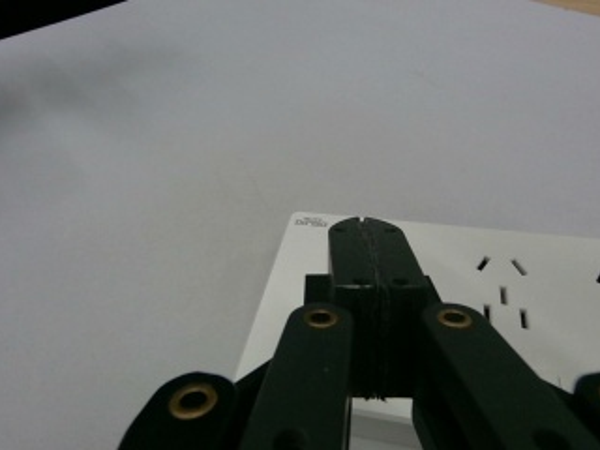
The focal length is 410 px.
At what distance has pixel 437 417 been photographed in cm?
6.6

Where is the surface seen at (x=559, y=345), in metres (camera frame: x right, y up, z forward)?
(0.089, -0.042, 0.134)

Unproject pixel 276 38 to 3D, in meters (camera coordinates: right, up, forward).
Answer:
(-0.021, 0.174, 0.381)

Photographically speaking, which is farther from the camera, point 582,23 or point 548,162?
point 582,23

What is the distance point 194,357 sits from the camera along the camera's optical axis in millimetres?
176

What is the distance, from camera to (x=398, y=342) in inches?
3.06

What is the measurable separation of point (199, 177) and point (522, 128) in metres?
0.206

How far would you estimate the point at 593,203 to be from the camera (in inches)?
7.97

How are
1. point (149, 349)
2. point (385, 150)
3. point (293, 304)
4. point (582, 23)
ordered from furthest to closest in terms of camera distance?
point (582, 23) → point (385, 150) → point (149, 349) → point (293, 304)

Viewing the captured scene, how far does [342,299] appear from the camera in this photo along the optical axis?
78mm

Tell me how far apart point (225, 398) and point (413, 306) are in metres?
0.038

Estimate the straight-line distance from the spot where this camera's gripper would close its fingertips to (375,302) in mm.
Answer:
36

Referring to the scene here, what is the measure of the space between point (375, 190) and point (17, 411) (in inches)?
7.55

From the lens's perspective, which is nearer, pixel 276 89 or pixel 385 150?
pixel 385 150

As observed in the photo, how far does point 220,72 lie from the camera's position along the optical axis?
34.9 centimetres

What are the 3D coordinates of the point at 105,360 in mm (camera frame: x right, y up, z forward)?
(-83, -58, 180)

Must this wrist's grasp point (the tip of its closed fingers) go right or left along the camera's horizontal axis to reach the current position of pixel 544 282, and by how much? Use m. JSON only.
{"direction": "right", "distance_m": 0.078}

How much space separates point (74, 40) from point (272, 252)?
373 millimetres

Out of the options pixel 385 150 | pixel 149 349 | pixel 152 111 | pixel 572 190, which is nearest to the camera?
pixel 149 349

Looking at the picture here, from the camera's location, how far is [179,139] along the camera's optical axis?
0.287 meters

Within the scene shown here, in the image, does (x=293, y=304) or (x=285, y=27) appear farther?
(x=285, y=27)

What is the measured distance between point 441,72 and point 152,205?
0.761 ft

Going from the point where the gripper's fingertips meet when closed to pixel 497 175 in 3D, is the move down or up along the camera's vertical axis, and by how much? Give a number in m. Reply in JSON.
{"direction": "up", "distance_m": 0.035}

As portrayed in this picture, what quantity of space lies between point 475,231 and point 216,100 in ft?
0.738

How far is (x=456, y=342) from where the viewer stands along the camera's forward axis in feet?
0.207

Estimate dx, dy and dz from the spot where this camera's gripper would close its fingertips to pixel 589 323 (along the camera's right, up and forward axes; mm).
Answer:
(87, -29, 26)

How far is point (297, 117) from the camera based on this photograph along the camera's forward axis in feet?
0.949
